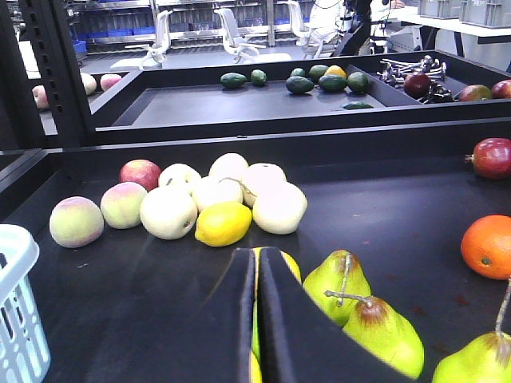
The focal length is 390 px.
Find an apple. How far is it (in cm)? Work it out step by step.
Location: (168, 207)
Opposite edges: (146, 195), (189, 229)
Apparent span = sqrt((189 - 146)^2 + (229 - 195)^2) = 55 px
Real span ≈ 8.5 cm
Depth = focal length * real span / apparent span = 390 * 8.5 / 55 = 60.3 cm
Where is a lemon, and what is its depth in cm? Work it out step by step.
Location: (224, 221)
Opposite edges: (196, 223), (250, 223)
Apparent span = 250 - 196 = 54 px
Real span ≈ 8.1 cm
Depth = focal length * real span / apparent span = 390 * 8.1 / 54 = 58.5 cm
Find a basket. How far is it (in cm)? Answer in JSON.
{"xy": [24, 346], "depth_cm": 36.7}
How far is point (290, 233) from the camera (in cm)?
62.2
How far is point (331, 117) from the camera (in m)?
0.912
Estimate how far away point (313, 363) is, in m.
0.063
